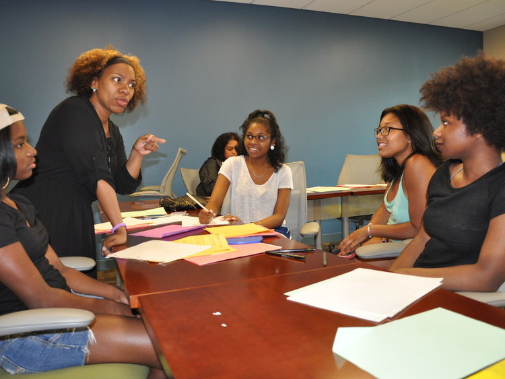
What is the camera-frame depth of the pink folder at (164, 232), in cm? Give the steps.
Edges: (130, 234), (206, 225)
Real size parallel to the image plane ≈ 34.3 cm
Size in the image = √((206 − 130)² + (234 − 225)²) = 77 px
Focal length ≈ 410 px
Depth = focal length × real size ÷ size in the image = 410 × 34.3 ÷ 77 = 182.6 cm
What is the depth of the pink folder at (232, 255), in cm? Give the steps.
Edges: (187, 261), (273, 244)
Real size parallel to the image plane ≈ 30.1 cm
Size in the image = √((273 − 187)² + (261 − 244)²) = 88 px
Depth = focal length × real size ÷ size in the image = 410 × 30.1 ÷ 88 = 140.2 cm
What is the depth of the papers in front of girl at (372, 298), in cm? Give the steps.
Edges: (284, 293), (441, 279)
Real size parallel to the image plane ≈ 36.5 cm
Size in the image = √((441 − 284)² + (293 − 279)²) = 158 px
Depth = focal length × real size ÷ size in the image = 410 × 36.5 ÷ 158 = 94.7 cm
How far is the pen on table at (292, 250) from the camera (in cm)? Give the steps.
Edges: (269, 251), (315, 250)
Real size parallel to the image plane ≈ 15.9 cm
Size in the image = √((315 − 269)² + (251 − 250)²) = 46 px
Depth = focal length × real size ÷ size in the image = 410 × 15.9 ÷ 46 = 141.7 cm
